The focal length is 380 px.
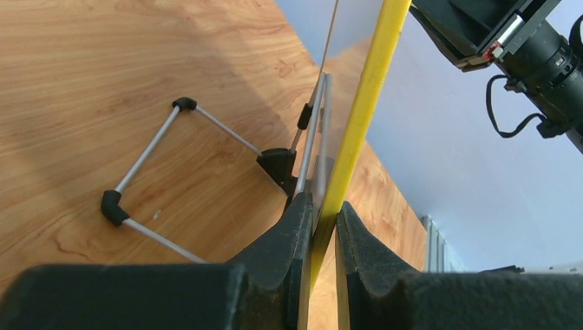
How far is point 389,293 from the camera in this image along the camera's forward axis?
0.128ft

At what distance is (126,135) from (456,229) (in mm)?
735

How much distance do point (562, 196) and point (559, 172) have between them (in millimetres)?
54

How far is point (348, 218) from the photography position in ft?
0.372

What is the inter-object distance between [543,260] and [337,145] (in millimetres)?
866

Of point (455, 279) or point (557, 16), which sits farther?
point (557, 16)

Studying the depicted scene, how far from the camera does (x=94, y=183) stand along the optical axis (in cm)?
26.0

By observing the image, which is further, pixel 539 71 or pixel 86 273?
pixel 539 71

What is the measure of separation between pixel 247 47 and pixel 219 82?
0.407 feet

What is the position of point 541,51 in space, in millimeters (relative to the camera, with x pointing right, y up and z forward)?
(223, 101, 311)

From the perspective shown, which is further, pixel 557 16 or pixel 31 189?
pixel 557 16

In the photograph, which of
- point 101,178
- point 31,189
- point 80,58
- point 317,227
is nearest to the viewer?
point 317,227

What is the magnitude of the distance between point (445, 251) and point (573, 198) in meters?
0.276

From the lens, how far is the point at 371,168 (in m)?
0.692

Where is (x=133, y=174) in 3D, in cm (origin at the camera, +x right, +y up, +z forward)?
(-11.5, -0.7, 28.4)

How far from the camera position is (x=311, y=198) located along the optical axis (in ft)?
0.463

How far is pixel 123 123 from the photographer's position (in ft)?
0.991

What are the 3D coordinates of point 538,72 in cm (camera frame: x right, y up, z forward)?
(22.6, 8.5, 32.0)

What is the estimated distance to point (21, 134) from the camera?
0.785ft

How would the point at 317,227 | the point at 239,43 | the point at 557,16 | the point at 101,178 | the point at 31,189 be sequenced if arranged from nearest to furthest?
the point at 317,227
the point at 31,189
the point at 101,178
the point at 239,43
the point at 557,16

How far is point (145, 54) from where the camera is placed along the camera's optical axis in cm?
36.0

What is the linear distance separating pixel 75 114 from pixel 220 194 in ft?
0.427

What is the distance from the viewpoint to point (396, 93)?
0.758m
